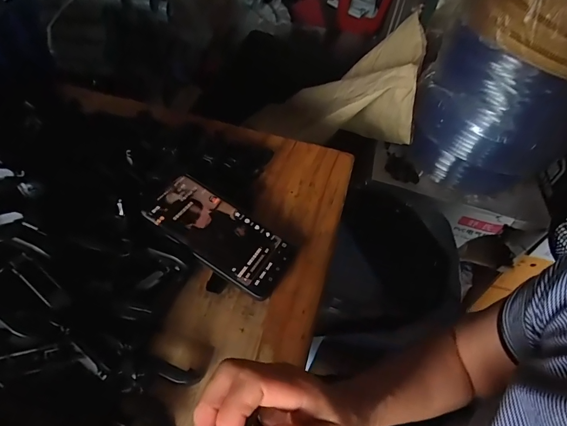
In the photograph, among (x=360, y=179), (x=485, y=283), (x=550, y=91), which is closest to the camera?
(x=550, y=91)

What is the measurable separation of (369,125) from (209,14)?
25.60 inches

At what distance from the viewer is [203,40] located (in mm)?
1164

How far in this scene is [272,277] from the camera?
1.216 ft

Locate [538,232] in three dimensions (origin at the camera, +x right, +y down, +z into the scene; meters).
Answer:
(0.629, 0.049, 0.882)

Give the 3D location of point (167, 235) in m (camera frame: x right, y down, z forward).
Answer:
(-0.119, 0.024, 0.367)

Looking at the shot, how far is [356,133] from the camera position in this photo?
947mm

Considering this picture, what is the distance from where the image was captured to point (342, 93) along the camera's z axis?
897 mm

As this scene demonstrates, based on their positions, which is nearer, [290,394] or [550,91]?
[290,394]

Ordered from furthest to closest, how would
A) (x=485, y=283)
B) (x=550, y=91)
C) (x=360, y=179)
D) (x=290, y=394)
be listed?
(x=485, y=283)
(x=360, y=179)
(x=550, y=91)
(x=290, y=394)

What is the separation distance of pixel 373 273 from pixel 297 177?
0.239 metres

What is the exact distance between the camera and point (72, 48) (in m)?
0.712

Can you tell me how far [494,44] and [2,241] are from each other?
82.3 centimetres

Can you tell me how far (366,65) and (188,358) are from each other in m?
0.982

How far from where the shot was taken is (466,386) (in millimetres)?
354

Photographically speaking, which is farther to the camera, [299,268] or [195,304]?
[299,268]

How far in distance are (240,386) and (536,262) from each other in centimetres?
104.9

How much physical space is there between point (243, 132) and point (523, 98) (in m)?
0.557

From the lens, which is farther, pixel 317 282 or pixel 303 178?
pixel 303 178

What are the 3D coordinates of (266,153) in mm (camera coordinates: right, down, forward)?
(-24, -84, 513)

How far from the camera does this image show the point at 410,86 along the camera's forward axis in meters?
0.735

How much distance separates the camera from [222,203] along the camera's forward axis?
408 mm

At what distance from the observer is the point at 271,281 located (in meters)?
0.368
